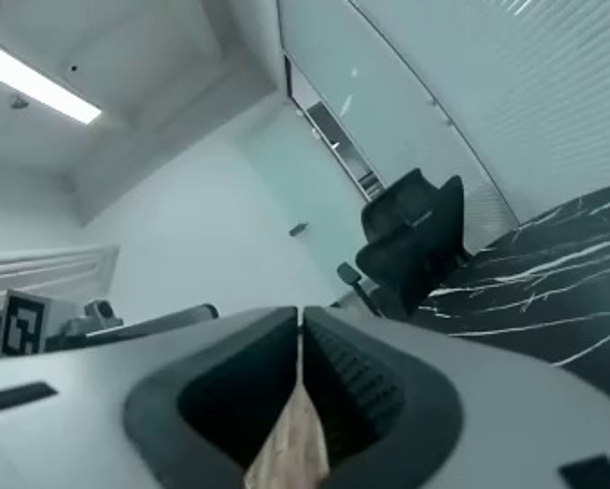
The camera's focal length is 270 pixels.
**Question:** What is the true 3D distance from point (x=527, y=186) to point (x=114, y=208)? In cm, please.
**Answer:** ~397 cm

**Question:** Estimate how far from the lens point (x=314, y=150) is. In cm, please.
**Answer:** ~302 cm

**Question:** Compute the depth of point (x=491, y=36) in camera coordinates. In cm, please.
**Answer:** ~51 cm

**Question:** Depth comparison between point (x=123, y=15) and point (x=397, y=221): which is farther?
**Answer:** Point (x=123, y=15)

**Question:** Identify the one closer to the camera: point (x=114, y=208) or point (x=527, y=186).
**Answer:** Point (x=527, y=186)

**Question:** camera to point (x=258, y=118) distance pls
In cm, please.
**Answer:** ~301 cm

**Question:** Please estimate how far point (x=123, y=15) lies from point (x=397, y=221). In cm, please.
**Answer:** ~298 cm

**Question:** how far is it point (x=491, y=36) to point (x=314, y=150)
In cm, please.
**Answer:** ~261 cm

